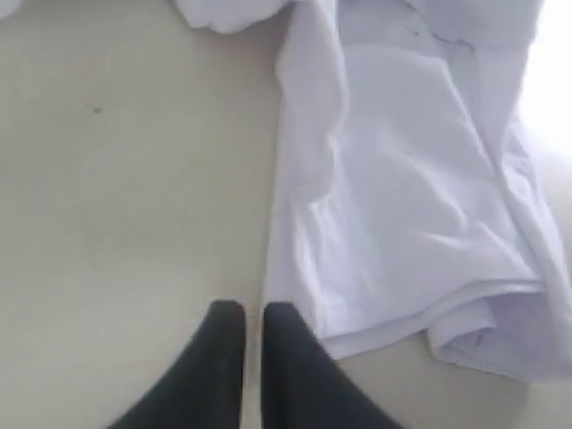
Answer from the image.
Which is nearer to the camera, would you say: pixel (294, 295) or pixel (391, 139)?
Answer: pixel (294, 295)
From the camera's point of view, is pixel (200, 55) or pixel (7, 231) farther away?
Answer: pixel (200, 55)
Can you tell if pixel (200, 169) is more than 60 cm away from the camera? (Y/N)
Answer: N
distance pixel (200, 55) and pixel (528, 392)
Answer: 24.8 cm
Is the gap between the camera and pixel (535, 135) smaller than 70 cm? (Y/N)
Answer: Y
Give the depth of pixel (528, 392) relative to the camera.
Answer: 34.4 cm
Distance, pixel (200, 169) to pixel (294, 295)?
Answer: 7.7 cm
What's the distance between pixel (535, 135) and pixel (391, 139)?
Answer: 12.7 cm
